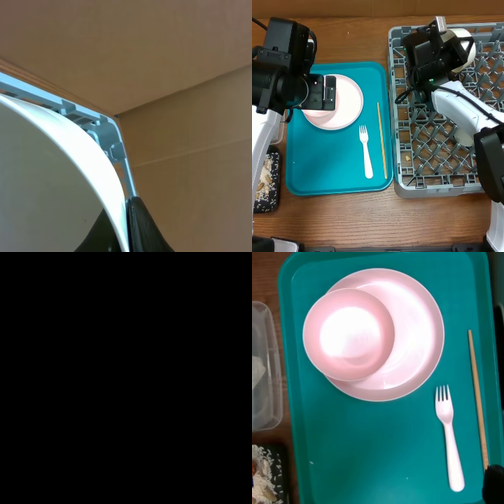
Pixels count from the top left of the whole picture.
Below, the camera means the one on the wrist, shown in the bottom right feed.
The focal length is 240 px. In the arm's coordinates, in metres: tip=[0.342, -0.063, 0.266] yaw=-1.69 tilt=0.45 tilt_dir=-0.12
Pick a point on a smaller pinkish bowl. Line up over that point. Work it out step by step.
Smaller pinkish bowl: pixel (349, 333)
Where the gripper would land: (368, 409)
Gap right in the picture ≈ -0.029 m
Gap up in the picture ≈ 0.112 m
Picture right, in the arm's axes = (cos(yaw), sin(yaw)) = (cos(-1.69), sin(-1.69)) = (-0.119, -0.993)
Picture up, in the arm's axes = (-sin(yaw), cos(yaw)) = (0.993, -0.119)
Move = gap right * picture right + gap up * picture up = -0.029 * (-0.119, -0.993) + 0.112 * (0.993, -0.119) = (0.115, 0.015) m
Goal = tip + move = (0.342, -0.063) + (0.115, 0.015) = (0.457, -0.048) m
Distance to move = sqrt(0.115^2 + 0.015^2) = 0.116 m
Lined up already (within 0.02 m)? 0.116 >= 0.02, so no
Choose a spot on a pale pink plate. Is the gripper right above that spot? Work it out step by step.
Pale pink plate: pixel (416, 334)
Where the gripper would land: (368, 409)
Gap right in the picture ≈ 0.070 m
Gap up in the picture ≈ 0.110 m
Picture right, in the arm's axes = (cos(yaw), sin(yaw)) = (cos(-1.69), sin(-1.69)) = (-0.119, -0.993)
Picture up, in the arm's axes = (-sin(yaw), cos(yaw)) = (0.993, -0.119)
Move = gap right * picture right + gap up * picture up = 0.070 * (-0.119, -0.993) + 0.110 * (0.993, -0.119) = (0.101, -0.083) m
Goal = tip + move = (0.342, -0.063) + (0.101, -0.083) = (0.443, -0.146) m
Distance to move = sqrt(0.101^2 + (-0.083)^2) = 0.131 m
Lined up (within 0.02 m)? 0.131 >= 0.02, so no
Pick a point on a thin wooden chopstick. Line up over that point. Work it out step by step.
Thin wooden chopstick: pixel (478, 394)
Where the gripper would land: (368, 409)
Gap right in the picture ≈ 0.161 m
Gap up in the picture ≈ 0.023 m
Picture right, in the arm's axes = (cos(yaw), sin(yaw)) = (cos(-1.69), sin(-1.69)) = (-0.119, -0.993)
Picture up, in the arm's axes = (-sin(yaw), cos(yaw)) = (0.993, -0.119)
Move = gap right * picture right + gap up * picture up = 0.161 * (-0.119, -0.993) + 0.023 * (0.993, -0.119) = (0.004, -0.163) m
Goal = tip + move = (0.342, -0.063) + (0.004, -0.163) = (0.346, -0.226) m
Distance to move = sqrt(0.004^2 + (-0.163)^2) = 0.163 m
Lined up already (within 0.02 m)? 0.163 >= 0.02, so no
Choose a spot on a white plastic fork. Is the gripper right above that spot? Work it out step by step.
White plastic fork: pixel (450, 439)
Where the gripper would land: (368, 409)
Gap right in the picture ≈ 0.120 m
Gap up in the picture ≈ -0.041 m
Picture right, in the arm's axes = (cos(yaw), sin(yaw)) = (cos(-1.69), sin(-1.69)) = (-0.119, -0.993)
Picture up, in the arm's axes = (-sin(yaw), cos(yaw)) = (0.993, -0.119)
Move = gap right * picture right + gap up * picture up = 0.120 * (-0.119, -0.993) + (-0.041) * (0.993, -0.119) = (-0.055, -0.114) m
Goal = tip + move = (0.342, -0.063) + (-0.055, -0.114) = (0.287, -0.177) m
Distance to move = sqrt((-0.055)^2 + (-0.114)^2) = 0.127 m
Lined up (within 0.02 m)? 0.127 >= 0.02, so no
